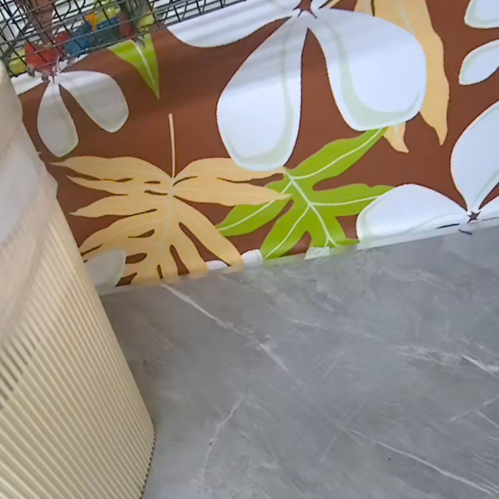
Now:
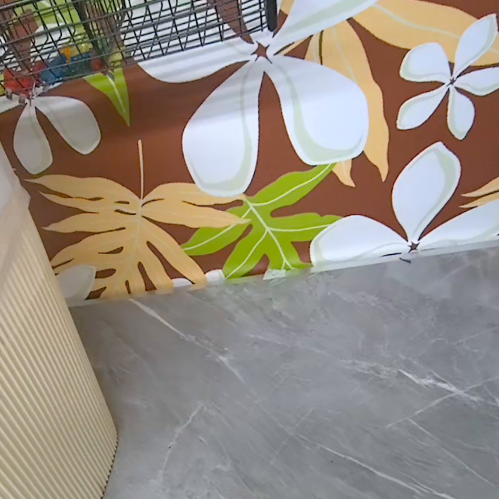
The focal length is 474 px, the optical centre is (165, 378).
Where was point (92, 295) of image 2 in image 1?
[123, 281]
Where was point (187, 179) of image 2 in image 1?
[222, 153]
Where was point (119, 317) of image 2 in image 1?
[152, 304]
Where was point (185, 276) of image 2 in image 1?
[220, 258]
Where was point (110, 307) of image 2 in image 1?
[141, 294]
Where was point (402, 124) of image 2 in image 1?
[465, 78]
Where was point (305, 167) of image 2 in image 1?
[353, 134]
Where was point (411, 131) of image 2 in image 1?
[475, 86]
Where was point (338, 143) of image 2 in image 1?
[391, 104]
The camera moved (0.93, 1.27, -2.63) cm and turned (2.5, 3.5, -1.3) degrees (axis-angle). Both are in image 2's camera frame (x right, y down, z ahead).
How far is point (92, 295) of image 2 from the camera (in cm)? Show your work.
Match in image 1: (123, 281)
Lens distortion: small, but non-square pixels can throw off triangulation
Estimated depth ≈ 66.1 cm
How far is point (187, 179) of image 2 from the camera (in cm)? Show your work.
Match in image 1: (222, 153)
Lens distortion: small, but non-square pixels can throw off triangulation
Estimated depth ≈ 52.8 cm
